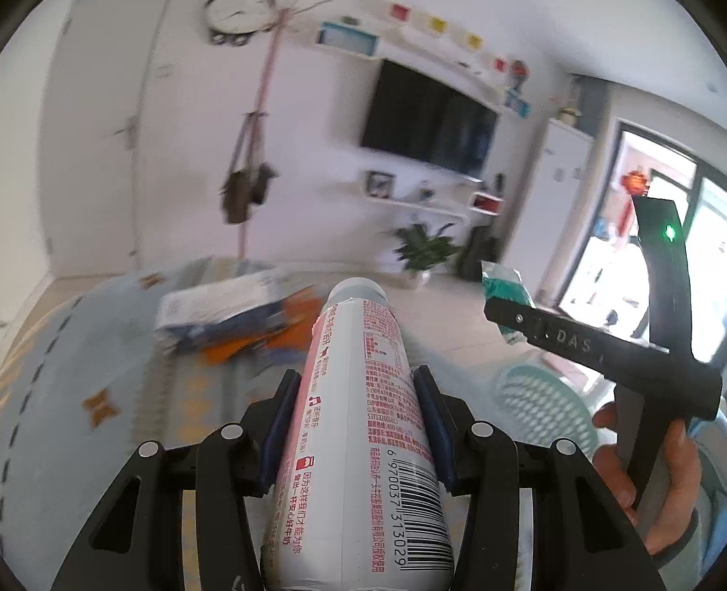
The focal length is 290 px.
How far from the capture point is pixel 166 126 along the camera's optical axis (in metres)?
1.105

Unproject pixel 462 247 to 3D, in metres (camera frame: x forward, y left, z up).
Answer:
(2.442, -0.871, 0.424)

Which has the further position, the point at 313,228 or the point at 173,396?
the point at 313,228

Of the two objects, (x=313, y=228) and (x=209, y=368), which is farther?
(x=313, y=228)

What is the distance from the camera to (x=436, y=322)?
71.97 inches

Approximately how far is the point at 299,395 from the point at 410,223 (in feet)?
6.976

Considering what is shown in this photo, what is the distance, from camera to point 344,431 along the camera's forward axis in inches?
2.90

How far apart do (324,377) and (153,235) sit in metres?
1.867

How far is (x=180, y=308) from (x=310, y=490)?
25.0 cm

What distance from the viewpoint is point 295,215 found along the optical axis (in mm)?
1741

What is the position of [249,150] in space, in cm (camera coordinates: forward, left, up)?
(122.5, 55.7, 71.5)

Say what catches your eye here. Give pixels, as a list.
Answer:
- round clock [238,10]

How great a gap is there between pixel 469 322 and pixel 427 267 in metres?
0.486

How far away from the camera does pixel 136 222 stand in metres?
1.310

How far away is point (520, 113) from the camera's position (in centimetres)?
181.6

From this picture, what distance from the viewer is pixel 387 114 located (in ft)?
5.020

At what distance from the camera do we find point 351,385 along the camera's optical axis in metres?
0.090

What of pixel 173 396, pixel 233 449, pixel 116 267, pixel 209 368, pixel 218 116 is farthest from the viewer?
pixel 116 267
